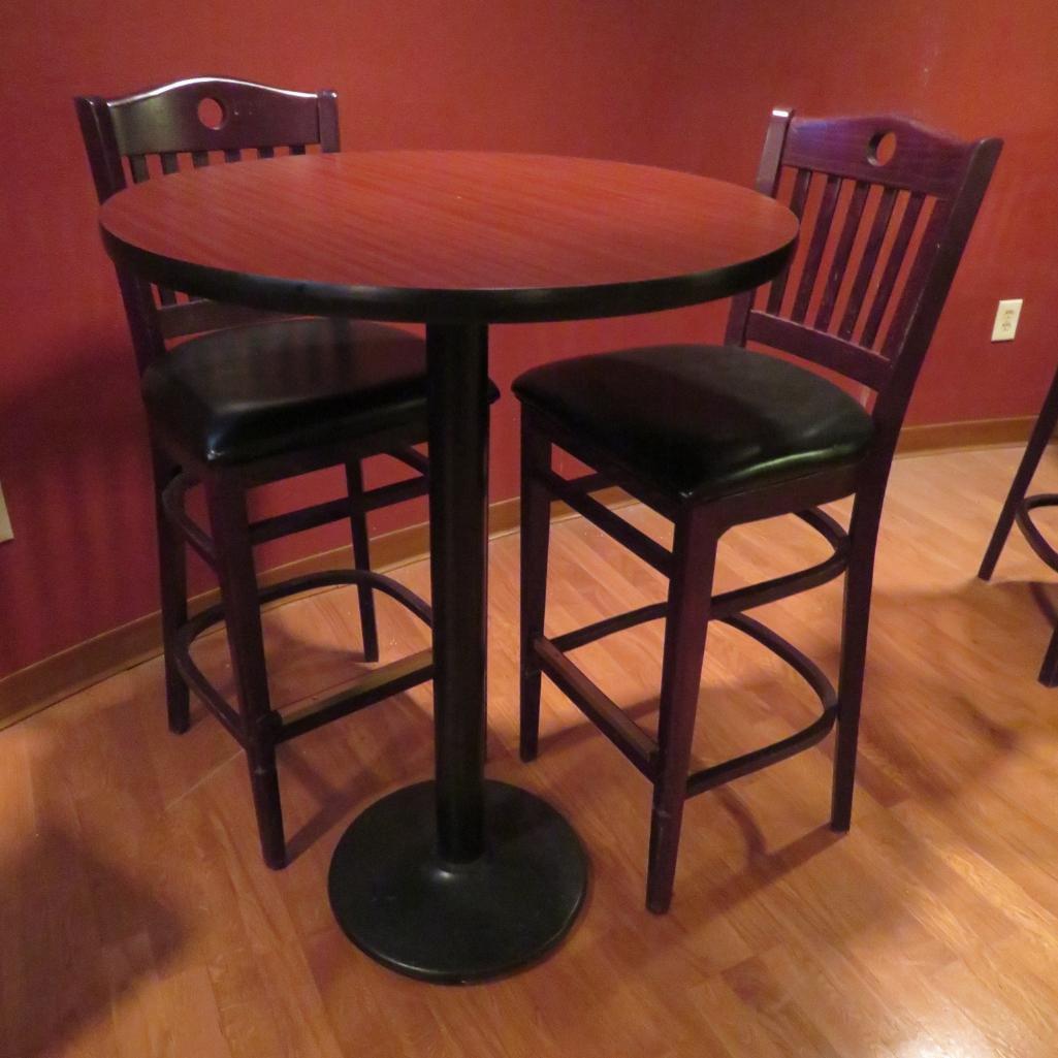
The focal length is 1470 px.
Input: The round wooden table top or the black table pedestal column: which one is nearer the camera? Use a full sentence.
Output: Comparing how far the round wooden table top and the black table pedestal column are from the camera, the nearer is the round wooden table top.
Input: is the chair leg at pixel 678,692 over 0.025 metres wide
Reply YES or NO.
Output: YES
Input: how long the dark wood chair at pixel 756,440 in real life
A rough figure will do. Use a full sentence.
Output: The actual length of the dark wood chair at pixel 756,440 is close to 1.2 metres.
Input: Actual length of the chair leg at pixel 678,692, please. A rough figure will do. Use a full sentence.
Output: In the real world, the longest dimension of the chair leg at pixel 678,692 is about 0.6 metres.
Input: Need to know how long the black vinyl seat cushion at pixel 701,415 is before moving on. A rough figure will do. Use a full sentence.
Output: In the real world, the longest dimension of the black vinyl seat cushion at pixel 701,415 is about 0.5 metres.
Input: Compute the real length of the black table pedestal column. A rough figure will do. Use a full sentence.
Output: Judging from the image, the black table pedestal column is about 1.0 metres long.
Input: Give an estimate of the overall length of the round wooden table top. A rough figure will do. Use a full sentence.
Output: The length of the round wooden table top is about 0.8 metres.
